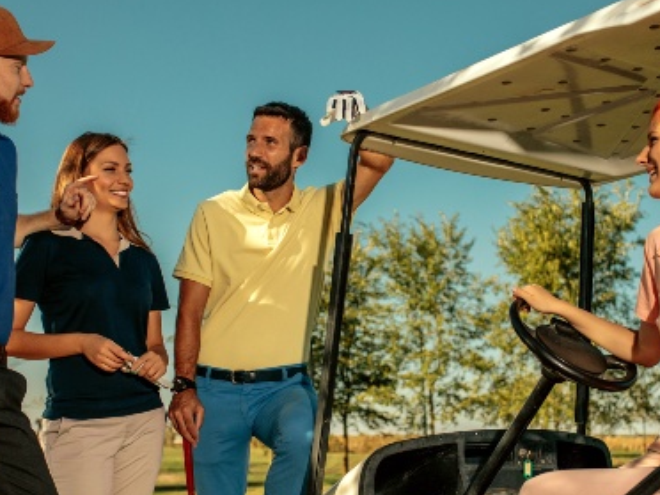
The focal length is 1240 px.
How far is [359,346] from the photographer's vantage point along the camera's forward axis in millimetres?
24604

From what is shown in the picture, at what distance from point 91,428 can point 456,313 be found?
2073 cm

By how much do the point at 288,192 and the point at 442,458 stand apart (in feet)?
5.10

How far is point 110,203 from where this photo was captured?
15.2ft

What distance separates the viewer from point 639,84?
11.3 ft

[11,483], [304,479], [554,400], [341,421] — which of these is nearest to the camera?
[11,483]

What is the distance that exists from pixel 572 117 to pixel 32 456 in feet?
6.14

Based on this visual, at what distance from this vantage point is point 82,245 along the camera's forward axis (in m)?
4.52

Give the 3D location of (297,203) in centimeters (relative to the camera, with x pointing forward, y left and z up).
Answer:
(485, 13, 17)

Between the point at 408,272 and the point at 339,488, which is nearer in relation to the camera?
the point at 339,488

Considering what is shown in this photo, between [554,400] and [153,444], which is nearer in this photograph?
[153,444]

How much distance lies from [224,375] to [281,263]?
48cm

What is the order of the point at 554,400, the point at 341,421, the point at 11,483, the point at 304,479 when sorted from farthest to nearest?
the point at 341,421, the point at 554,400, the point at 304,479, the point at 11,483

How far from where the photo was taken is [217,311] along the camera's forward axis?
4729 millimetres

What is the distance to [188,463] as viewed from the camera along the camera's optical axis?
4.85 meters

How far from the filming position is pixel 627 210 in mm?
22918

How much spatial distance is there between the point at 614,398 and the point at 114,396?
18.1 metres

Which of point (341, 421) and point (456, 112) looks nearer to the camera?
point (456, 112)

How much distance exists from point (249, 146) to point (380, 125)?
1311 mm

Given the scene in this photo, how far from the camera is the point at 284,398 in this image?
450 centimetres

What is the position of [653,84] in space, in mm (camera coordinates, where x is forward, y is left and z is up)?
(3446, -908, 458)

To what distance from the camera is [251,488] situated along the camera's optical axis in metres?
25.3

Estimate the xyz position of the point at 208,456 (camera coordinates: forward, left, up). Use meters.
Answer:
(4.51, 0.44, -0.76)
